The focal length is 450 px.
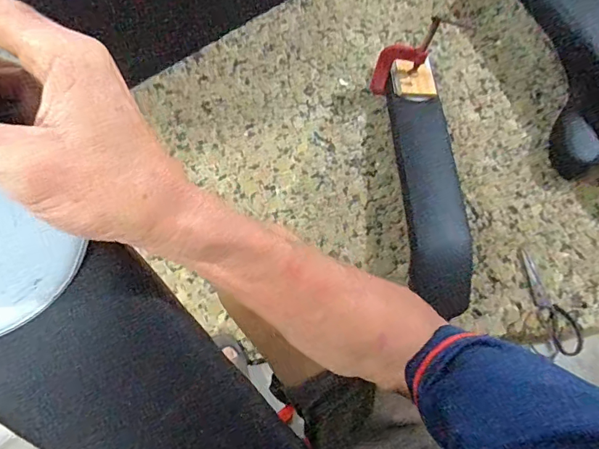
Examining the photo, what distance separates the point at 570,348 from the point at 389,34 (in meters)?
0.812

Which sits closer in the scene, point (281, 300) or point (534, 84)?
point (281, 300)

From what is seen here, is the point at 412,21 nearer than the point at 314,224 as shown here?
No

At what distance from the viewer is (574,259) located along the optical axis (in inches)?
33.19

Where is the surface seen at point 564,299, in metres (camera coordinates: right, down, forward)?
(0.489, 0.138, 0.823)

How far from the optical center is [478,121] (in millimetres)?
999

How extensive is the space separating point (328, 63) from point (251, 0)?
25.9cm

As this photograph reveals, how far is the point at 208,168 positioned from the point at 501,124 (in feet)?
2.149

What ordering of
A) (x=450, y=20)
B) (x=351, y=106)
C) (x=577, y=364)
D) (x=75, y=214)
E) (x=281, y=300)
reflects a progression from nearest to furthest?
(x=75, y=214) → (x=281, y=300) → (x=577, y=364) → (x=351, y=106) → (x=450, y=20)

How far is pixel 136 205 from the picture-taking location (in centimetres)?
19.7

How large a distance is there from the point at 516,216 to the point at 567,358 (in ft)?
0.905

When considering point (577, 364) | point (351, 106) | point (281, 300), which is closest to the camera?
point (281, 300)

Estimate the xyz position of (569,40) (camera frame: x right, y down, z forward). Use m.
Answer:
(0.629, -0.428, 1.036)

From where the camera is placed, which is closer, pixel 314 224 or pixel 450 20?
pixel 314 224

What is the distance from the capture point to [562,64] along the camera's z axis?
1038mm

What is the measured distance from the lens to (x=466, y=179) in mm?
936

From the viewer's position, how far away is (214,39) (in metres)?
1.113

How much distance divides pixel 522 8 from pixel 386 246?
2.522 feet

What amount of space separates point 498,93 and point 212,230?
3.278ft

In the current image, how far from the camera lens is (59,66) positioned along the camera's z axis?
18.6cm

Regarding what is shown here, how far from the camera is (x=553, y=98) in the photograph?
1006 mm

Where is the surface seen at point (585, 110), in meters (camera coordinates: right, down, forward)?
(0.627, -0.250, 0.978)

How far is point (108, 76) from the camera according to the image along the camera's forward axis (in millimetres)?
198
